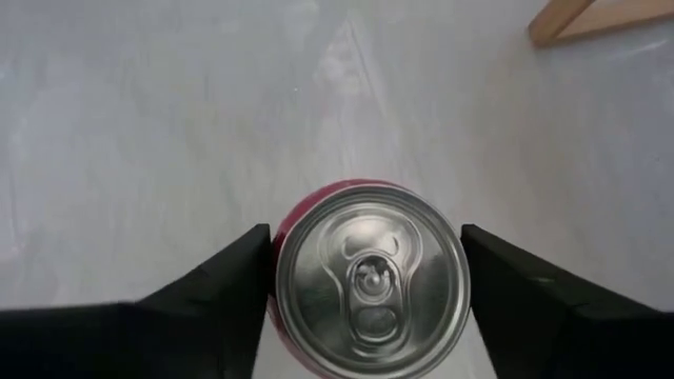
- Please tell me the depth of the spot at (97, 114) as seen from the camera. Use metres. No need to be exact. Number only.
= 0.22
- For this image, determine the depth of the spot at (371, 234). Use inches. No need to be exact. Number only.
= 4
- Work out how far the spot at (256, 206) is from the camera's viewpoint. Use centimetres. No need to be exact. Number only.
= 21
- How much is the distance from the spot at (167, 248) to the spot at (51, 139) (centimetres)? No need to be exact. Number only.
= 11
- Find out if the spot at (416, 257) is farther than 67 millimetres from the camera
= Yes
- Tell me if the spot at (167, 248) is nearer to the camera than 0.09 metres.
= No
